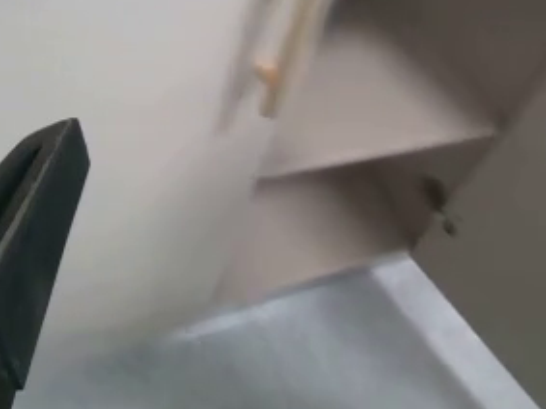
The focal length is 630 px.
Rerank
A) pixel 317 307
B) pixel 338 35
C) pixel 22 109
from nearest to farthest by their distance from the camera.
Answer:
pixel 22 109
pixel 338 35
pixel 317 307

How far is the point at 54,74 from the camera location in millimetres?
377

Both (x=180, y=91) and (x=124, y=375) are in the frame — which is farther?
(x=124, y=375)

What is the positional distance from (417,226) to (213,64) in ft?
2.219

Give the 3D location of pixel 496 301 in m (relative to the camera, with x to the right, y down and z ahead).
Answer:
(0.337, 0.146, 0.957)

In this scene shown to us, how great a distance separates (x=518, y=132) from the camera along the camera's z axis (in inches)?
32.81

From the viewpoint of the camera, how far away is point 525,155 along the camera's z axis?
32.88 inches

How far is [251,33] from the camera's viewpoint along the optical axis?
1.395 feet

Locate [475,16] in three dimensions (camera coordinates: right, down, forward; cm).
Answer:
(27.0, -25.3, 82.1)

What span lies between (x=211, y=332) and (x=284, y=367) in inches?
5.15

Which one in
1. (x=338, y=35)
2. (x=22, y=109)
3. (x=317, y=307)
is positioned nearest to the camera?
(x=22, y=109)

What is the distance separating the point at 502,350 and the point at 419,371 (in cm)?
16.7

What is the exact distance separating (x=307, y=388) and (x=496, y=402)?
0.341 m

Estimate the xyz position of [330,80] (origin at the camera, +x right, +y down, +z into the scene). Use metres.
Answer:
(0.072, -0.158, 0.782)

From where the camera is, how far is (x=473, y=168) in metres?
0.910

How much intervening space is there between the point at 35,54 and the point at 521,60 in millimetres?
639

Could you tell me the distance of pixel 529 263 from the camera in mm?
888

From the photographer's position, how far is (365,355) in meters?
1.085

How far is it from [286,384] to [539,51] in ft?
2.025

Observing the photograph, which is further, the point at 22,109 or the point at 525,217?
the point at 525,217

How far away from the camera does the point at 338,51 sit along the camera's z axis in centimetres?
82.5

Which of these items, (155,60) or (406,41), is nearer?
(155,60)

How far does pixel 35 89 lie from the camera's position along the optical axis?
14.98 inches
